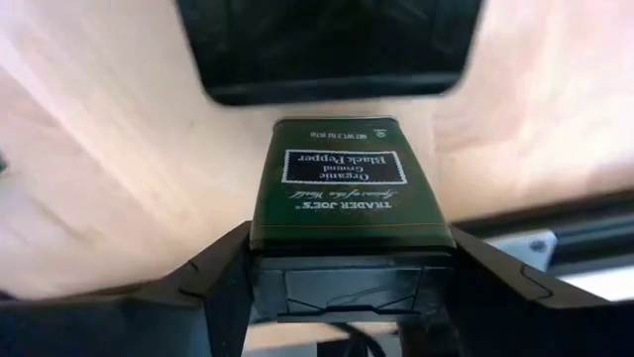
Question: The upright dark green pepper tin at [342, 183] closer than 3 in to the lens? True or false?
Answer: false

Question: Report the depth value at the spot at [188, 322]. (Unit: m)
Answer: about 0.055 m

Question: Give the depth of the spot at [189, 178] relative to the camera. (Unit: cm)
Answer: about 19.5 cm

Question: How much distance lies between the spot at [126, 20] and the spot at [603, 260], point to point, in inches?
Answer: about 13.6 in

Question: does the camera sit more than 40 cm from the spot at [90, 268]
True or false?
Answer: false

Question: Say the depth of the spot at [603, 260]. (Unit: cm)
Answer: about 24.5 cm

